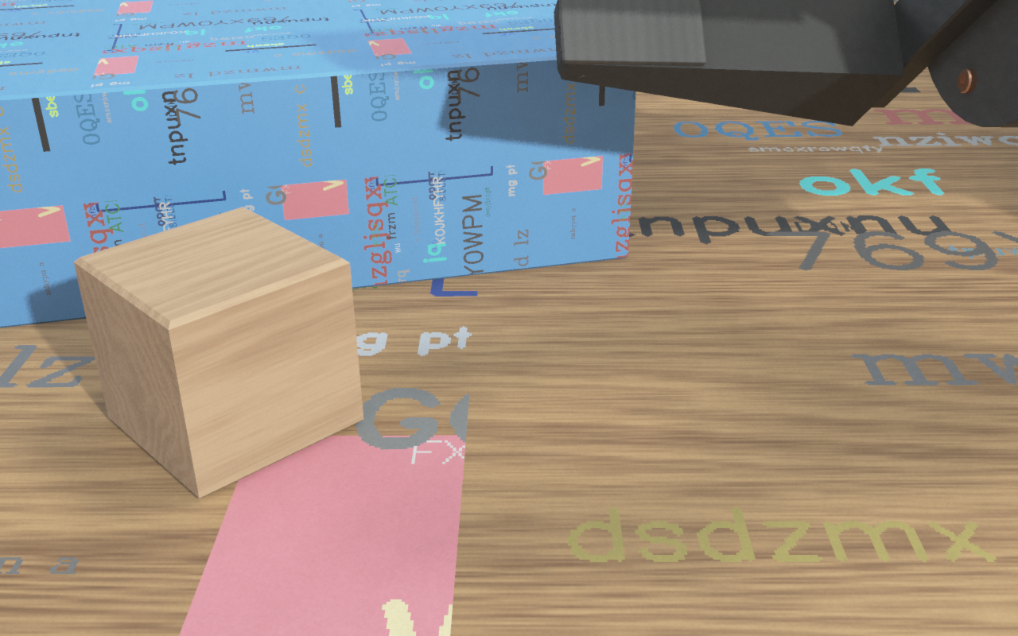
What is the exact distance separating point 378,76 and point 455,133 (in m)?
0.025

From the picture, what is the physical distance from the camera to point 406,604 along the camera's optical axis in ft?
0.612

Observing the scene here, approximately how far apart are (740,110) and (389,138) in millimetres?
201

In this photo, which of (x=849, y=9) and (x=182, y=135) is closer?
(x=849, y=9)

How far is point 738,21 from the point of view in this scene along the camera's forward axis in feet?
0.758

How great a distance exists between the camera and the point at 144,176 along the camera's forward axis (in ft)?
0.871

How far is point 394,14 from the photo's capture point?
32.0cm

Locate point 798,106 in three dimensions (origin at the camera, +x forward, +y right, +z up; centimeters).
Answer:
(24.6, 6.6, 4.8)

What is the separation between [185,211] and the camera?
0.272 m

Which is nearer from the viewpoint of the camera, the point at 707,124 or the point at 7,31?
the point at 7,31

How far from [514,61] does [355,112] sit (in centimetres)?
4.3

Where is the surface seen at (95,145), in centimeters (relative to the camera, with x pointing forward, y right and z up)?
(25.9, -10.0, 4.2)

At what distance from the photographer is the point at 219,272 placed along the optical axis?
0.212m

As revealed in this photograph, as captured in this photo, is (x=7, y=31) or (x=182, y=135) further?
(x=7, y=31)

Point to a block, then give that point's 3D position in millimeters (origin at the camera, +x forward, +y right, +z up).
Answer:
[223, 344], at (203, -54, -5)

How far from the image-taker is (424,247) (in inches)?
11.50

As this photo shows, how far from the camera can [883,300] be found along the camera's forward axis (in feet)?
0.934

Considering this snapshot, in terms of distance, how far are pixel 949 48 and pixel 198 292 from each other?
0.161m
